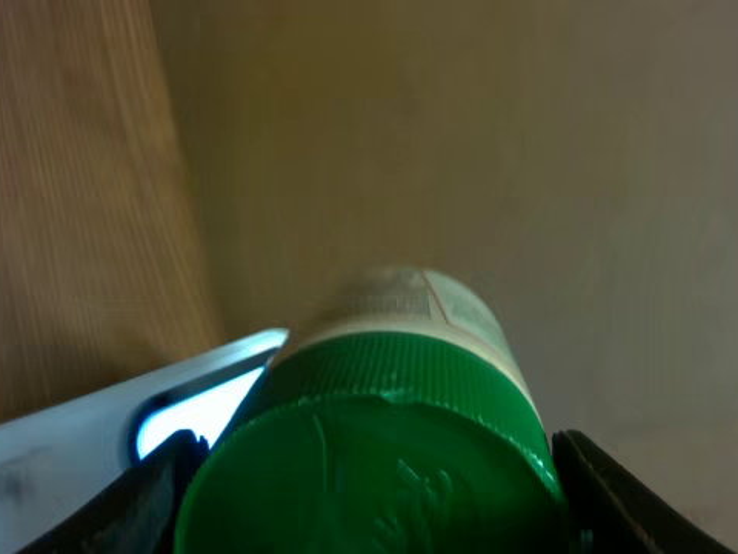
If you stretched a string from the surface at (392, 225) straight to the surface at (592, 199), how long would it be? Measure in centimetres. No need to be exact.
11 centimetres
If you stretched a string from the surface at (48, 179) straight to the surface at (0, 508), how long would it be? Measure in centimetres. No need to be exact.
15 centimetres
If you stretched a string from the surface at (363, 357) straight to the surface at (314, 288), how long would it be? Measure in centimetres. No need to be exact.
24 centimetres
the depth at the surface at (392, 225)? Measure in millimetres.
300 millimetres
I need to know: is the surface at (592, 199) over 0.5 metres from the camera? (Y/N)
N
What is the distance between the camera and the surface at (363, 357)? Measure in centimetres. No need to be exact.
8 centimetres
